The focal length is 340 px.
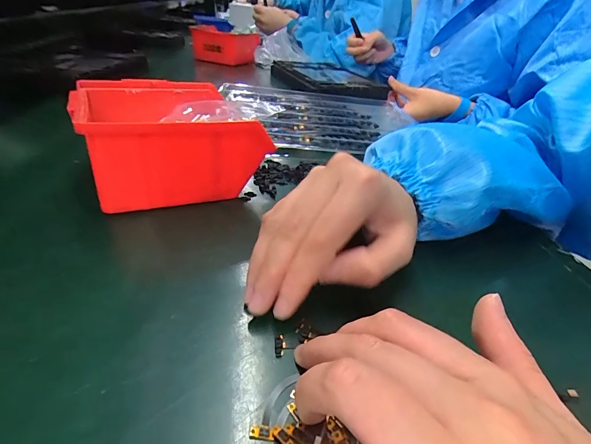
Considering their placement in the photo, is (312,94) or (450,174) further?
(312,94)

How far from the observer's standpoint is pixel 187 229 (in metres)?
0.27

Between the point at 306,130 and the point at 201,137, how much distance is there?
0.624ft

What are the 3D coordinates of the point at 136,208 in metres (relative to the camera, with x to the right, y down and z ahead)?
(-0.114, -0.009, 0.244)

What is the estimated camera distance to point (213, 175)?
10.03 inches

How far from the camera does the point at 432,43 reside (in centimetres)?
68.5

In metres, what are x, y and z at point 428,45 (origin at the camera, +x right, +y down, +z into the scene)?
(0.280, -0.372, 0.720)

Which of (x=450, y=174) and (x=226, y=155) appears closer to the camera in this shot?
(x=450, y=174)

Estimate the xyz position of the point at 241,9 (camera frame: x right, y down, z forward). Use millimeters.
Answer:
(-193, -762, 1230)

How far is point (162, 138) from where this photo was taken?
223 mm

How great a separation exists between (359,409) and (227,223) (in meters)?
0.21

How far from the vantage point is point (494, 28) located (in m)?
0.56

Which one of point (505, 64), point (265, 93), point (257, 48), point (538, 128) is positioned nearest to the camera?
point (538, 128)

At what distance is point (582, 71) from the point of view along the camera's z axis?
10.73 inches

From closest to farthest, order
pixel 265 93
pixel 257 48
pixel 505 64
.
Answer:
1. pixel 265 93
2. pixel 505 64
3. pixel 257 48

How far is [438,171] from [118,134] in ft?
0.67

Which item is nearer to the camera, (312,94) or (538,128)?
(538,128)

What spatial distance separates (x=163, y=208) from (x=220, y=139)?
0.07 m

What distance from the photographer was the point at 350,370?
10.0 centimetres

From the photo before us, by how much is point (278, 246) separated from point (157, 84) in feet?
0.74

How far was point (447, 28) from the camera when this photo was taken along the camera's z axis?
64.9 cm

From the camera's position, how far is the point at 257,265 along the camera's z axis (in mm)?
182

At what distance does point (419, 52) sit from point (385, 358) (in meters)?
0.80
